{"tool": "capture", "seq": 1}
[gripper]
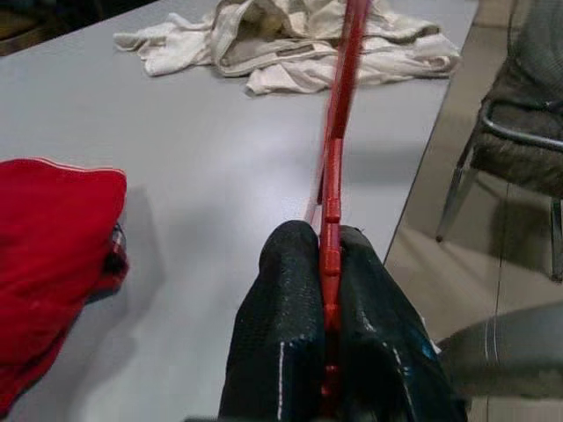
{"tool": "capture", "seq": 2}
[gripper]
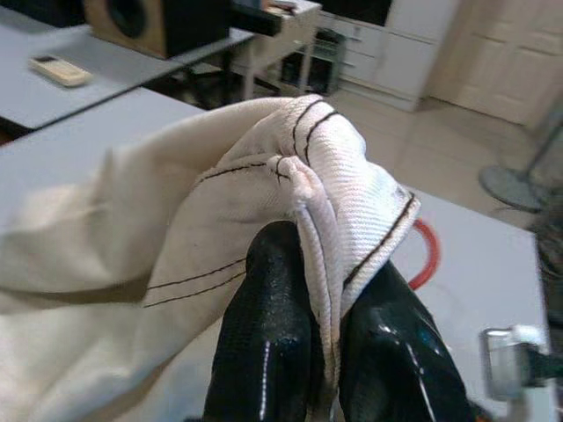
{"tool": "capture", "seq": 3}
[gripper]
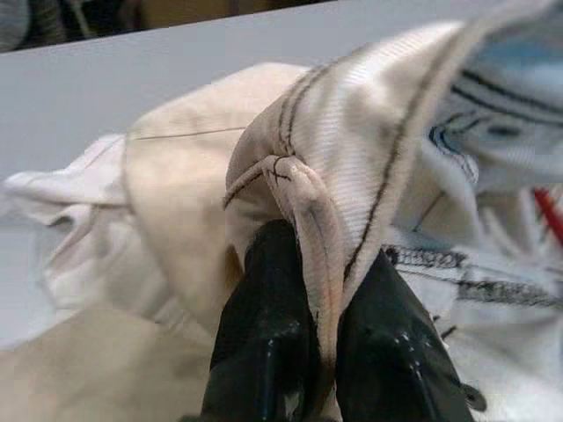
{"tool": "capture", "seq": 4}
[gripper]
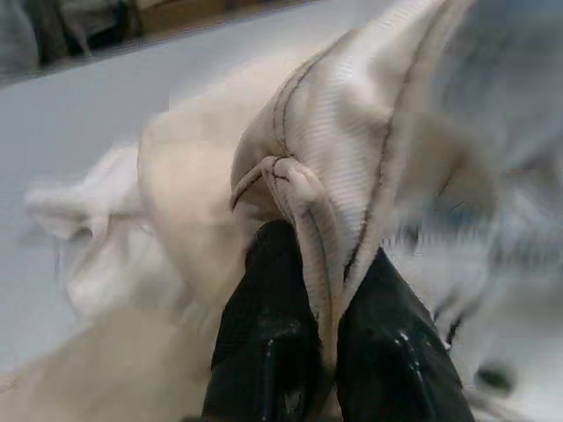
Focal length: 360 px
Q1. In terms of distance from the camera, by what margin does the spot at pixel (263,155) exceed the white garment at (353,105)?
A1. My estimate is 25 mm.

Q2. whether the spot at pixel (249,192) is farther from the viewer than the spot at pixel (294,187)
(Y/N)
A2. Y

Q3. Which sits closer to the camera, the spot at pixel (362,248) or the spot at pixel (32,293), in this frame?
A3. That's the spot at pixel (362,248).

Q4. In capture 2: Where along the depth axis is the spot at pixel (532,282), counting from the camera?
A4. 429 mm.

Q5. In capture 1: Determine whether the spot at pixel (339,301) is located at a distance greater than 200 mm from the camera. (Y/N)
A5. N

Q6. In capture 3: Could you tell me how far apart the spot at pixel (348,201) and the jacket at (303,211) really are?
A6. Somewhere around 8 mm.

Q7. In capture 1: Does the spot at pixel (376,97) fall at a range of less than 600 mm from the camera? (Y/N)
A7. Y

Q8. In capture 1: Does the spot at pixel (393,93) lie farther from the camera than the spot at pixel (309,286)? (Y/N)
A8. Y

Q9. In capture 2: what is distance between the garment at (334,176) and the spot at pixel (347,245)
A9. Close to 15 mm.

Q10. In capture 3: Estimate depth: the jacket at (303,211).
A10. That's 63 mm.

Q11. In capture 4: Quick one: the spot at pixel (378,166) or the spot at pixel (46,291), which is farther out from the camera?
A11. The spot at pixel (46,291) is further.

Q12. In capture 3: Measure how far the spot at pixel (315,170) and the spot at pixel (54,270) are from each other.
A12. Roughly 202 mm in a straight line.

